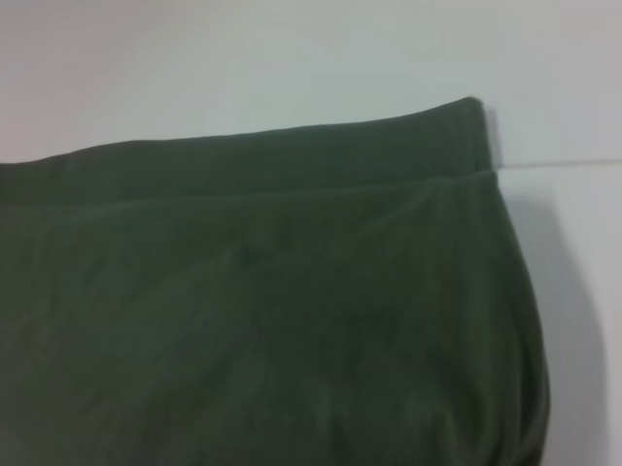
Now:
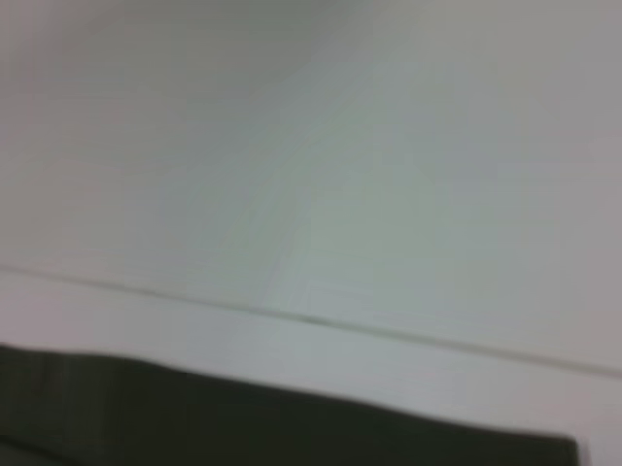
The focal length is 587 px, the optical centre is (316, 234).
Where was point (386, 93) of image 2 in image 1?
out of view
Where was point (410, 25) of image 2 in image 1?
out of view
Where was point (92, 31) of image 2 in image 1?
out of view
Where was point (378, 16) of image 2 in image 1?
out of view
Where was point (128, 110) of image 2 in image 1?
[50, 41]
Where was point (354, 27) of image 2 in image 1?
out of view
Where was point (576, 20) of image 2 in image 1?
out of view
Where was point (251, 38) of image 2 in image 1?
out of view
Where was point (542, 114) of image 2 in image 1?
out of view
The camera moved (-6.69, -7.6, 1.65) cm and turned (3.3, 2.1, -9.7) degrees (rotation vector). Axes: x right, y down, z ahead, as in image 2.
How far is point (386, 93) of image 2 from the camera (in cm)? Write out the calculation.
Match in image 1: out of view, so can't triangulate
Estimated depth ≈ 53.2 cm
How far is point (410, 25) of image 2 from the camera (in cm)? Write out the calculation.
Match in image 1: out of view, so can't triangulate
Estimated depth ≈ 64.0 cm
